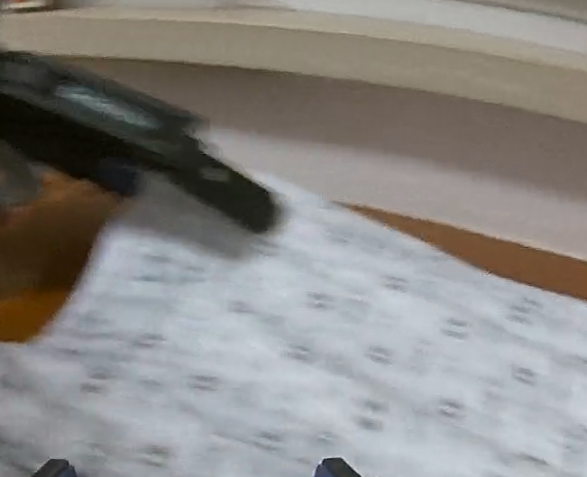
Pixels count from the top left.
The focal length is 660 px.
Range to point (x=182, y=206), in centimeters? Looks like 28.6 centimeters.
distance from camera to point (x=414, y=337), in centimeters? It's roughly 25.0 centimeters from the lens.
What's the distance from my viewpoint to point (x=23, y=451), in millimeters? 174 millimeters, roughly.
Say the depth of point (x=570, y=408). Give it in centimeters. 21.7 centimeters or so.
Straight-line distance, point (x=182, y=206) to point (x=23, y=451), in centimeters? 13.8 centimeters
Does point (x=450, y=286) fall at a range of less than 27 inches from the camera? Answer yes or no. Yes.
